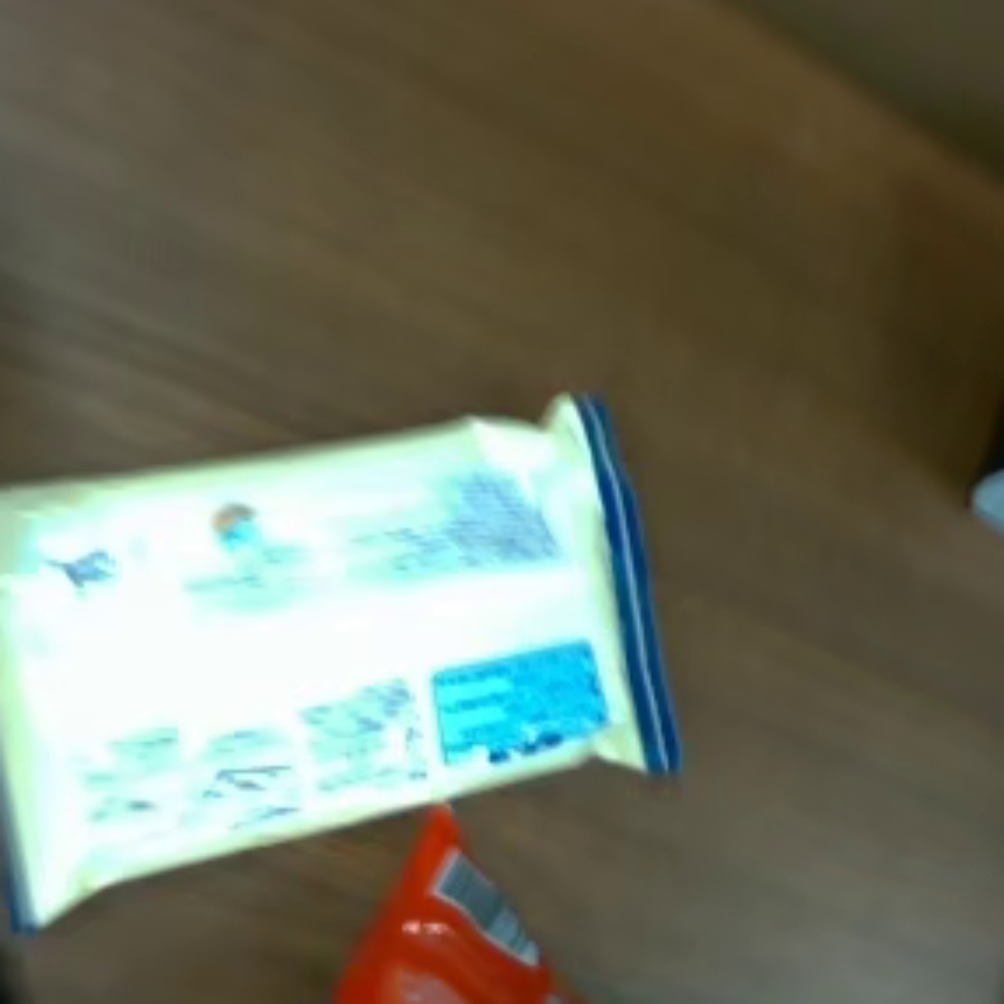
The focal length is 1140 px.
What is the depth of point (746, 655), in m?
0.45
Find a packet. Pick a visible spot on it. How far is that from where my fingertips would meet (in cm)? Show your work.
Where the fingertips would meet: at (505, 992), depth ≈ 9.5 cm
Packet: at (309, 638), depth ≈ 37.0 cm
Ahead = object depth − fingertip depth = 37.0 − 9.5 = 27.5 cm
Right of the fingertips ≈ -6.7 cm
Down from the fingertips ≈ -1.8 cm
Straight-line distance = √(ahead² + right² + down²) = √(27.5² + (-6.7)² + (-1.8)²) = 28.4 cm
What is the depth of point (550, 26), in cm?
44.1
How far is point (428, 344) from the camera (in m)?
0.42
